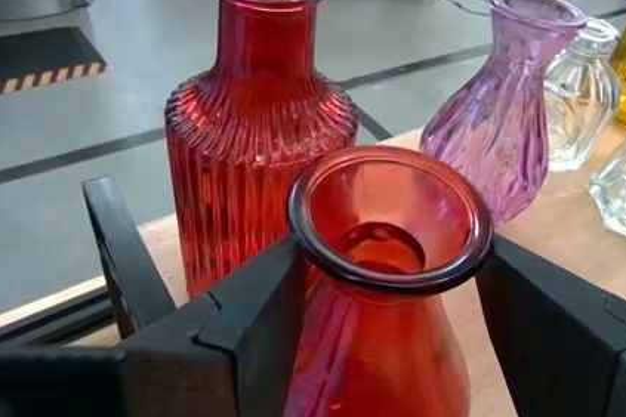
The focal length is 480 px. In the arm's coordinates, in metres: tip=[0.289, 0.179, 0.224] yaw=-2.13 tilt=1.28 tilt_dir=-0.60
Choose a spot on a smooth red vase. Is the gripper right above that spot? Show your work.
Smooth red vase: pixel (379, 289)
Spot straight below the gripper: (399, 255)
Gap right in the image ≈ -0.007 m
Gap up in the image ≈ -0.019 m
Image right, in the arm's axes = (cos(yaw), sin(yaw)) = (cos(-2.13), sin(-2.13)) = (-0.531, -0.848)
Image up, in the arm's axes = (-sin(yaw), cos(yaw)) = (0.848, -0.531)
Move = gap right × image right + gap up × image up = -0.007 × (-0.531, -0.848) + (-0.019) × (0.848, -0.531) = (-0.012, 0.016) m
Goal = tip + move = (0.289, 0.179) + (-0.012, 0.016) = (0.277, 0.195) m
Distance to move = √((-0.012)² + 0.016²) = 0.02000 m
Lined up (within 0.02 m)? 0.02000 ≥ 0.02, so no
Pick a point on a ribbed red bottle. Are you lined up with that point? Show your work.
Ribbed red bottle: pixel (256, 123)
Spot straight below the gripper: (399, 255)
Gap right in the image ≈ -0.039 m
Gap up in the image ≈ 0.038 m
Image right, in the arm's axes = (cos(yaw), sin(yaw)) = (cos(-2.13), sin(-2.13)) = (-0.531, -0.848)
Image up, in the arm's axes = (-sin(yaw), cos(yaw)) = (0.848, -0.531)
Move = gap right × image right + gap up × image up = -0.039 × (-0.531, -0.848) + 0.038 × (0.848, -0.531) = (0.053, 0.013) m
Goal = tip + move = (0.289, 0.179) + (0.053, 0.013) = (0.342, 0.192) m
Distance to move = √(0.053² + 0.013²) = 0.055 m
Lined up (within 0.02 m)? 0.055 ≥ 0.02, so no
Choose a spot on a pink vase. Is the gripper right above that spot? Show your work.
Pink vase: pixel (500, 108)
Spot straight below the gripper: (399, 255)
Gap right in the image ≈ 0.051 m
Gap up in the image ≈ 0.098 m
Image right, in the arm's axes = (cos(yaw), sin(yaw)) = (cos(-2.13), sin(-2.13)) = (-0.531, -0.848)
Image up, in the arm's axes = (-sin(yaw), cos(yaw)) = (0.848, -0.531)
Move = gap right × image right + gap up × image up = 0.051 × (-0.531, -0.848) + 0.098 × (0.848, -0.531) = (0.056, -0.095) m
Goal = tip + move = (0.289, 0.179) + (0.056, -0.095) = (0.345, 0.084) m
Distance to move = √(0.056² + (-0.095)²) = 0.110 m
Lined up (within 0.02 m)? 0.110 ≥ 0.02, so no
